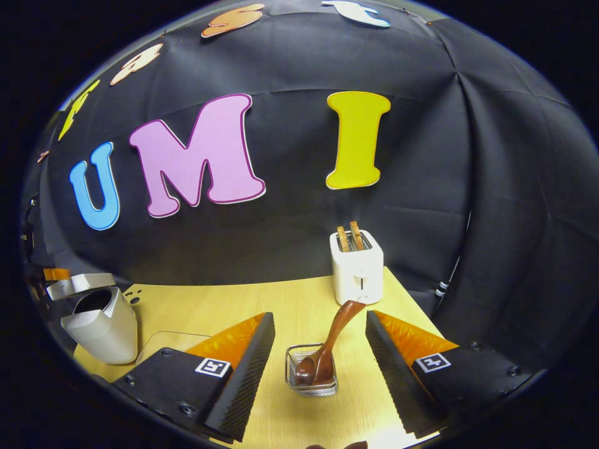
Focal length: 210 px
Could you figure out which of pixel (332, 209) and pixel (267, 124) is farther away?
pixel (332, 209)
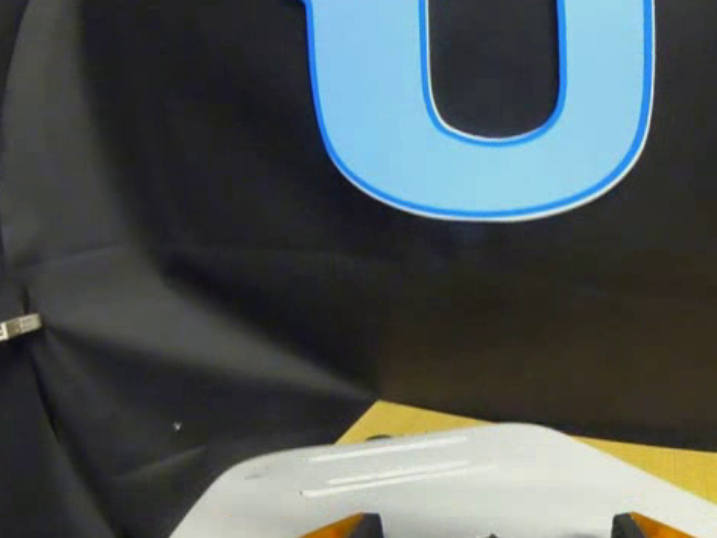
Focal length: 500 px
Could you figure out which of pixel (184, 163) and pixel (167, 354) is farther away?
pixel (167, 354)
